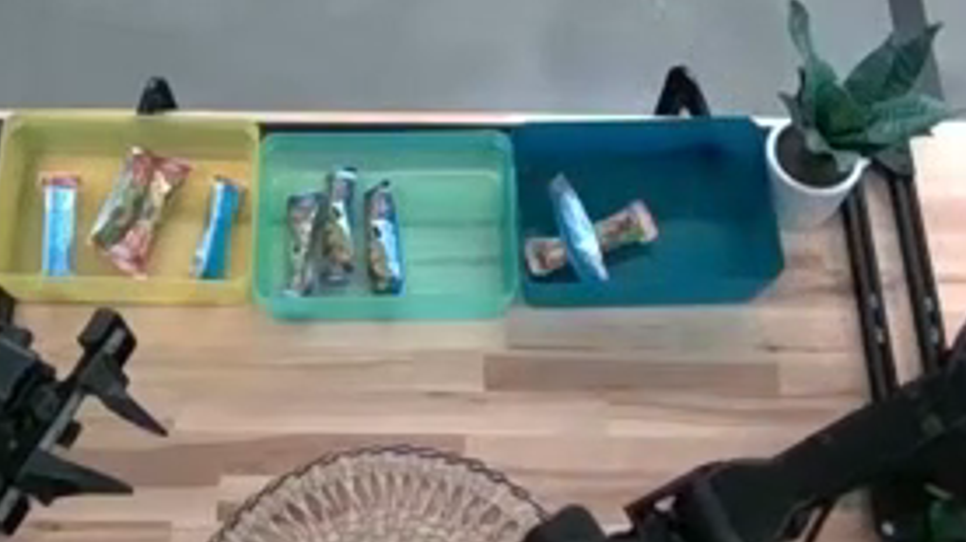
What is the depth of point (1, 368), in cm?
78.5
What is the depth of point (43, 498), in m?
0.84
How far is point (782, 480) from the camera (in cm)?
72.6
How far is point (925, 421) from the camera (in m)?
0.68
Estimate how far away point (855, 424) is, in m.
0.70
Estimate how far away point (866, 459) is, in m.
0.70
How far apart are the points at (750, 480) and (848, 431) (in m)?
0.07
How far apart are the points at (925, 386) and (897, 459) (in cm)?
4.8
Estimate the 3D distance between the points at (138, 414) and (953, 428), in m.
0.56
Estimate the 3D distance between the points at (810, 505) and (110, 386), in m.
0.51
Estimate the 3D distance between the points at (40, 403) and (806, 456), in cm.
55.4
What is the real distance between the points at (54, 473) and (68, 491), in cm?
3.1
